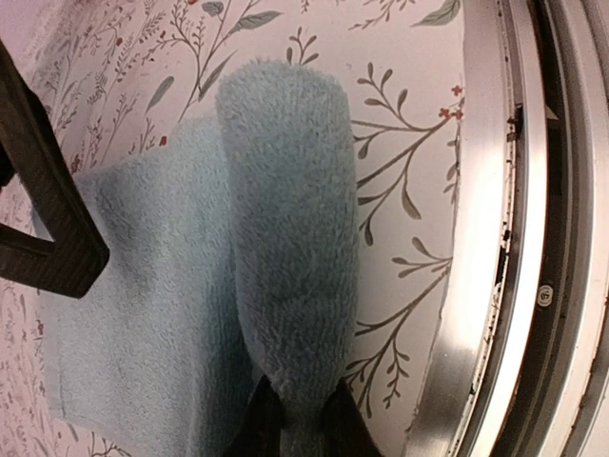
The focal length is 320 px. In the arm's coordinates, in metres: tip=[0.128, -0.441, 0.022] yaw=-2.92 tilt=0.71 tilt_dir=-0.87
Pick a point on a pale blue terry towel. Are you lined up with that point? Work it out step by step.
Pale blue terry towel: at (148, 367)
Spot straight below the gripper: (302, 387)
Gap right in the picture ≈ -0.080 m
Gap up in the picture ≈ -0.008 m (as if seen from straight overhead; perspective puts the point's pixel above the landing spot)
Picture right, in the arm's axes = (cos(yaw), sin(yaw)) = (cos(-2.92), sin(-2.92)) = (-0.976, -0.220)
Picture up, in the arm's axes = (-sin(yaw), cos(yaw)) = (0.220, -0.976)
Move = gap right × picture right + gap up × picture up = -0.080 × (-0.976, -0.220) + (-0.008) × (0.220, -0.976) = (0.076, 0.025) m
New position = tip + move = (0.128, -0.441) + (0.076, 0.025) = (0.204, -0.416) m
Distance to move = √(0.076² + 0.025²) = 0.080 m
Lined up (within 0.02 m)? 0.080 ≥ 0.02, so no
